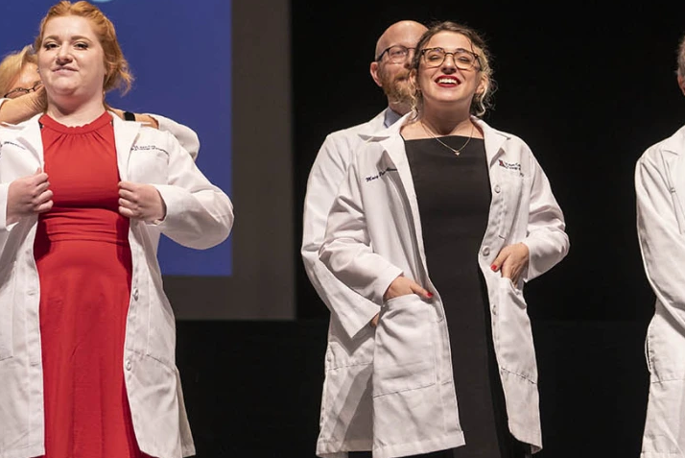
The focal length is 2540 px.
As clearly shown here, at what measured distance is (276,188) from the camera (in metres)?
9.09

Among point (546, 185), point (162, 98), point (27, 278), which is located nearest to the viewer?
point (27, 278)

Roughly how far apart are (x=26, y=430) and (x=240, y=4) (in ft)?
15.2

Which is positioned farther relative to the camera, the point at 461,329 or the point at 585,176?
the point at 585,176

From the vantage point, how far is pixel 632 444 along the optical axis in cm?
895

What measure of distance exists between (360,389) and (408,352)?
2.55ft

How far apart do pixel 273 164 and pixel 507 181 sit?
3602 mm

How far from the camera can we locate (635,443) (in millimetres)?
8952

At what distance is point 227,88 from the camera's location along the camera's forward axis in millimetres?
9062

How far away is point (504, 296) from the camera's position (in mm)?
5329

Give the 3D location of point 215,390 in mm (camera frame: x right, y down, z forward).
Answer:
(-431, 547, 8646)

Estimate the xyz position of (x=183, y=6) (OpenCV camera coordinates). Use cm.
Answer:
(-56, -79, 903)

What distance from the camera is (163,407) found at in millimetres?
4922

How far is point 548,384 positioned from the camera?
8953 mm

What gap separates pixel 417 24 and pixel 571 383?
7.84 feet

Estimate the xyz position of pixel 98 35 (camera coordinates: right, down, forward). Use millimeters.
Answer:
(-498, -395, 5200)

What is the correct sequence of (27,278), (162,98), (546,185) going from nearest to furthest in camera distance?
(27,278) → (546,185) → (162,98)

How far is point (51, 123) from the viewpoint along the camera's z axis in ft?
17.0

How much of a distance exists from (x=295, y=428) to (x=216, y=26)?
149 centimetres

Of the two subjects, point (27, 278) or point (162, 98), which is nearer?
point (27, 278)

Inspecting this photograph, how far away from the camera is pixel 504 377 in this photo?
17.4ft

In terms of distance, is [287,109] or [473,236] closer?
[473,236]

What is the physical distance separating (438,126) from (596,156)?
4135 millimetres
